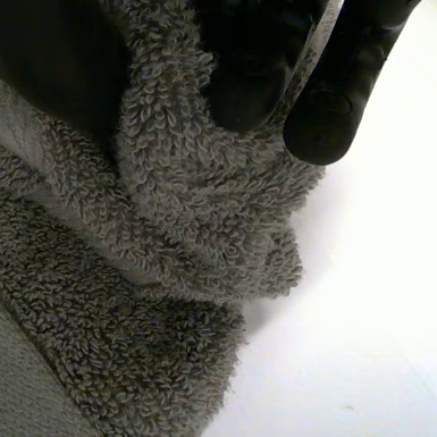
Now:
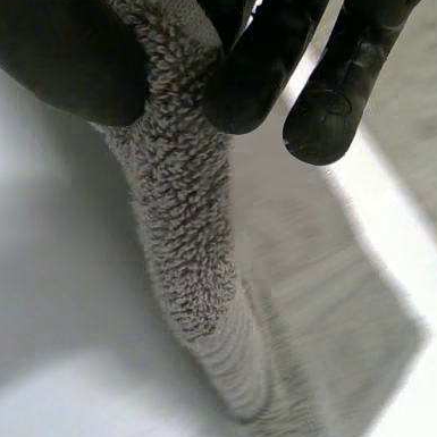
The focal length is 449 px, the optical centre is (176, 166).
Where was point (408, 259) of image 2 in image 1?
out of view
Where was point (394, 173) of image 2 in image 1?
out of view
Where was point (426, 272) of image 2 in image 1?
out of view
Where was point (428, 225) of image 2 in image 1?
out of view
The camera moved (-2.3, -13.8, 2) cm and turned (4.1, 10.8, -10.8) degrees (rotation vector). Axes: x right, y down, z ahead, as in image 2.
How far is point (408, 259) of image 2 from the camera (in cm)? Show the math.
Match in image 1: out of view, so can't triangulate
Depth: about 49.1 cm
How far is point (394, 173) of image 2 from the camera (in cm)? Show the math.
Match in image 1: out of view, so can't triangulate
Depth: about 62.7 cm
